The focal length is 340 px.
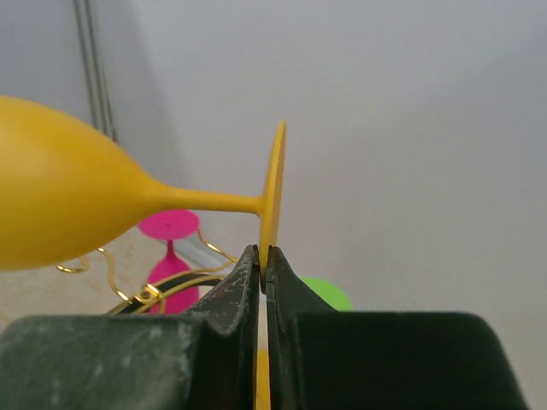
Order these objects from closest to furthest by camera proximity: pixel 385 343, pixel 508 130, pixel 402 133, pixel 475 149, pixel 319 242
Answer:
pixel 385 343
pixel 508 130
pixel 475 149
pixel 402 133
pixel 319 242

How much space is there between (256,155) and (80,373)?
0.570m

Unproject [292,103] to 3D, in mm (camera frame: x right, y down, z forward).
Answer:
(30, -159, 512)

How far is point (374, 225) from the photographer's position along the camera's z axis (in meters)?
0.502

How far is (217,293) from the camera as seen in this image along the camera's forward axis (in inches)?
3.63

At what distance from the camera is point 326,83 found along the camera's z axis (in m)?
0.470

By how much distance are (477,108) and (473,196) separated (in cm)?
10.5

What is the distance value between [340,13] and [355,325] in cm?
47.7

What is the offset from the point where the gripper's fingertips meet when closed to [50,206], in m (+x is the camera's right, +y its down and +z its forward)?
(-0.079, -0.021, -0.025)

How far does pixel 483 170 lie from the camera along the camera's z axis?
0.393 meters

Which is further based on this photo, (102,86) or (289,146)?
(102,86)

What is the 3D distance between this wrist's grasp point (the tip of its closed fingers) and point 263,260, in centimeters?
2.4

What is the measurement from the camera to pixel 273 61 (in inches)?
19.91

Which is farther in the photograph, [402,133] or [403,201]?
[403,201]

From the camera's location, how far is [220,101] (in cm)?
59.6

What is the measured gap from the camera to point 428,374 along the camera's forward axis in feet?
0.101

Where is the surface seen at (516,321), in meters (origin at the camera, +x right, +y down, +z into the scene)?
(0.313, 0.146, 0.425)

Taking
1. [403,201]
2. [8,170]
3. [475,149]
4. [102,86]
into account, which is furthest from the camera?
[102,86]

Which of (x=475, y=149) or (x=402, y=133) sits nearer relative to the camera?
(x=475, y=149)

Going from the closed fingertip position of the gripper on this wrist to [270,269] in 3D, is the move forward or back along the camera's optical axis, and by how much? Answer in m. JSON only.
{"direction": "back", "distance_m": 0.036}

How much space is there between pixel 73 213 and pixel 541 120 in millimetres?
429

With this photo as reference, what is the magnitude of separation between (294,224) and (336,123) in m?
0.195

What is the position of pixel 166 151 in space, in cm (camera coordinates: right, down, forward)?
(-23.5, -12.4, 73.4)

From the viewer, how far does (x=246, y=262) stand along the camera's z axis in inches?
4.72

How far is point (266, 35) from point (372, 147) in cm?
23.1

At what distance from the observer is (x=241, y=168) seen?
2.045 ft

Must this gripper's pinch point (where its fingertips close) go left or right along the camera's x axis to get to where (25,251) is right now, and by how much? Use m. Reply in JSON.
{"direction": "left", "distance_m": 0.094}
